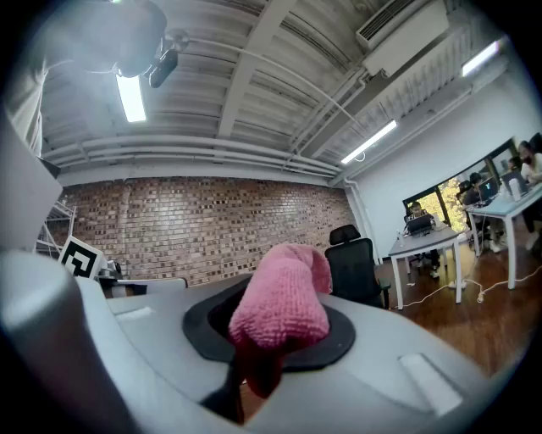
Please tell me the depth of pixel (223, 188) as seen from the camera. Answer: 1.7 meters
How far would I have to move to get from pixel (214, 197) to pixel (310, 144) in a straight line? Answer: 1.9 meters
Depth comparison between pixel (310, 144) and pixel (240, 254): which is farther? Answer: pixel (310, 144)
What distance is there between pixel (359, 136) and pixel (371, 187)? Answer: 1.3 meters
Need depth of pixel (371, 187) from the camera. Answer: 2.7 meters
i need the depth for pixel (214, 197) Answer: 1.6 meters
